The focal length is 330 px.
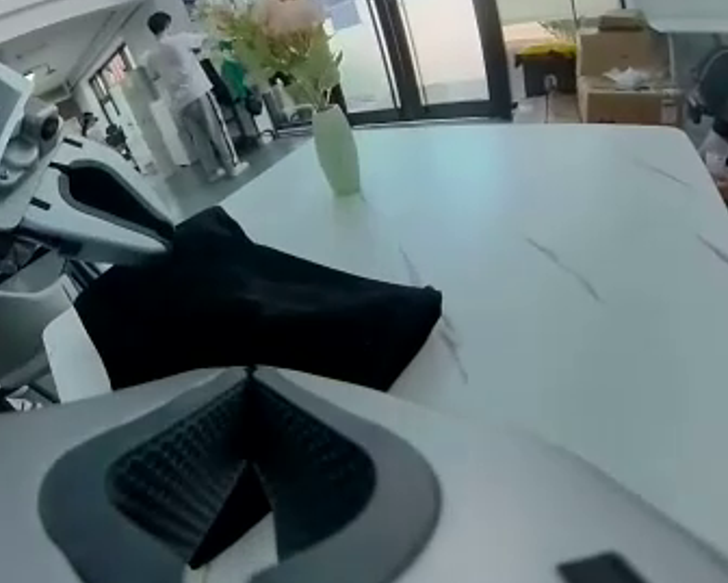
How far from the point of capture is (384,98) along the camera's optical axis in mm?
2859

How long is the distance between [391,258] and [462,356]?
13.1 centimetres

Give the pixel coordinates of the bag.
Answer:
(241,289)

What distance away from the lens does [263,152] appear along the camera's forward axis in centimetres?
333.5

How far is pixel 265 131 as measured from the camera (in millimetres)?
3535

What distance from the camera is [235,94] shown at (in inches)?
116.60

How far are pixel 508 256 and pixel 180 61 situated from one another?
333.8 centimetres

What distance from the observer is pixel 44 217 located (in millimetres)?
129

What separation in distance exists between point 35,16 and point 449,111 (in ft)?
15.06

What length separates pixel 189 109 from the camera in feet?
8.36

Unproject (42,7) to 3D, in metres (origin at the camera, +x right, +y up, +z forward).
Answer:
(-3.339, 3.012, 1.510)

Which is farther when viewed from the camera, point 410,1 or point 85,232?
point 410,1

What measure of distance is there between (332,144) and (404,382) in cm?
31.4

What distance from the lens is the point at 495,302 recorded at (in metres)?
0.28

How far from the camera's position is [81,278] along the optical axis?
32.03 inches

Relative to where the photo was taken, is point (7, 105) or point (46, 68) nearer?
point (7, 105)

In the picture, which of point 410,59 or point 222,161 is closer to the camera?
point 410,59

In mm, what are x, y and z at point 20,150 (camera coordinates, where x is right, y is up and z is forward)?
(-197, 73, 110)
